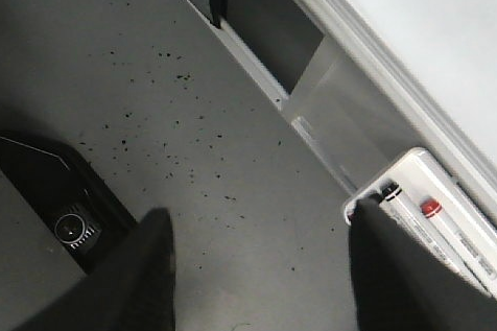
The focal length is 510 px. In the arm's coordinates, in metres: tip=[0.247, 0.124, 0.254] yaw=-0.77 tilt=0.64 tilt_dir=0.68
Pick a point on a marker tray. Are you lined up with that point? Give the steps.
Marker tray: at (419, 176)
Where the gripper would land if it went straight down: (224, 248)
Gap right in the picture ≈ 0.147 m
Gap up in the picture ≈ 0.049 m
Picture right, in the arm's axes = (cos(yaw), sin(yaw)) = (cos(-0.77), sin(-0.77)) = (0.718, -0.696)
Picture up, in the arm's axes = (-sin(yaw), cos(yaw)) = (0.696, 0.718)
Move = gap right × picture right + gap up × picture up = 0.147 × (0.718, -0.696) + 0.049 × (0.696, 0.718) = (0.140, -0.067) m
New position = tip + move = (0.247, 0.124) + (0.140, -0.067) = (0.387, 0.057) m
Distance to move = √(0.140² + (-0.067)²) = 0.155 m
Lined up (within 0.02 m)? 0.155 ≥ 0.02, so no
